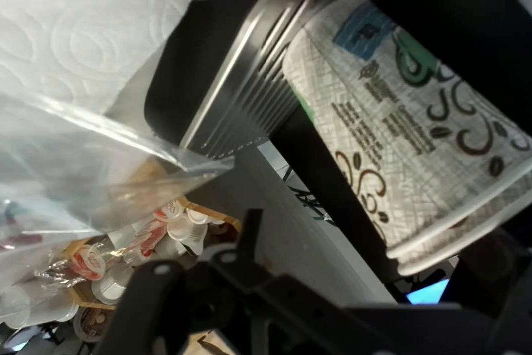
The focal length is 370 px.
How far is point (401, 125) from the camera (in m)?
0.164
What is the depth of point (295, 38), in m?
0.183
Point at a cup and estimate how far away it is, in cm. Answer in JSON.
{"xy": [108, 287], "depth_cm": 35.6}
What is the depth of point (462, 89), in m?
0.169
